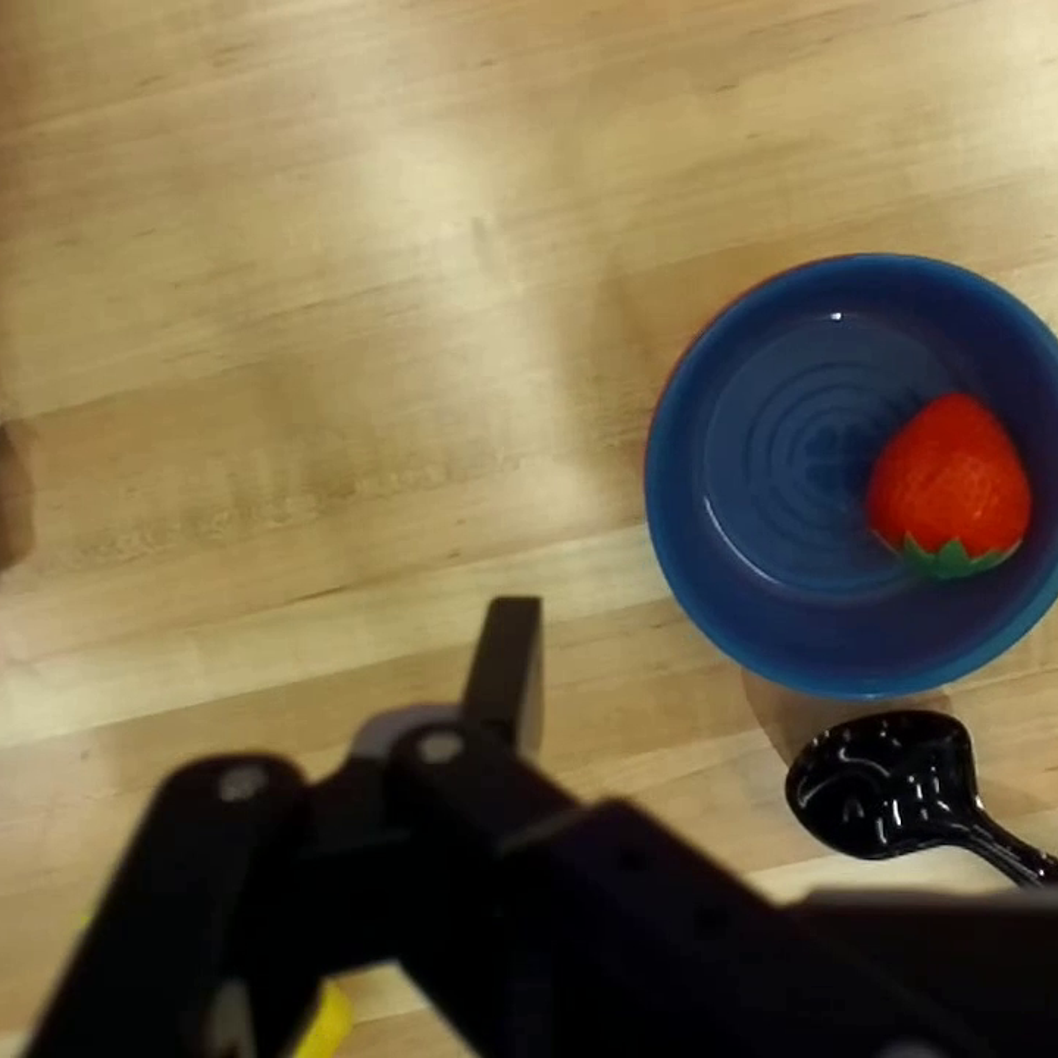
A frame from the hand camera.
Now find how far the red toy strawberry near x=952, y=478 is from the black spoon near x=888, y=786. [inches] 4.5in
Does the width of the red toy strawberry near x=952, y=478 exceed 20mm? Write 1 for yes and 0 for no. 1
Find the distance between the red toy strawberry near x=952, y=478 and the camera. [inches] 11.2in
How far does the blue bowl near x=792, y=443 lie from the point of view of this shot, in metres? 0.322m
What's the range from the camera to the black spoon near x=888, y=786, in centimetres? 34.5cm
